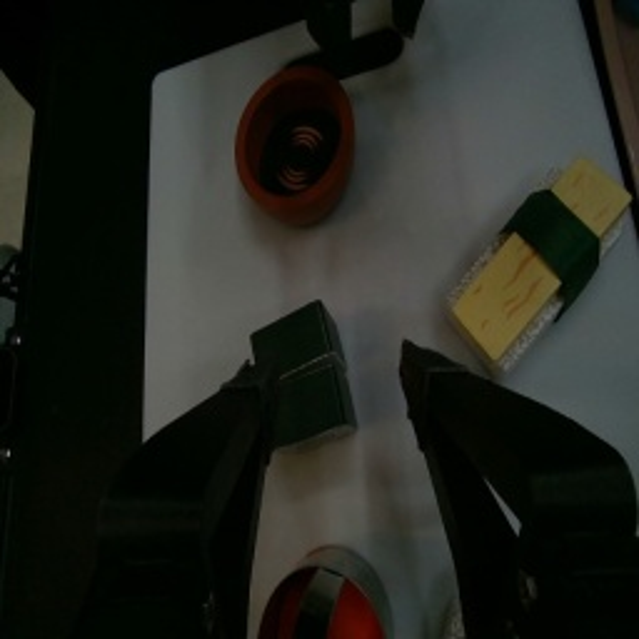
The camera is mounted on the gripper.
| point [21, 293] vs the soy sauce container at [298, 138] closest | The soy sauce container at [298, 138]. |
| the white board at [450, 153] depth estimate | 22 centimeters. |
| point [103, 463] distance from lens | 23 centimeters. |
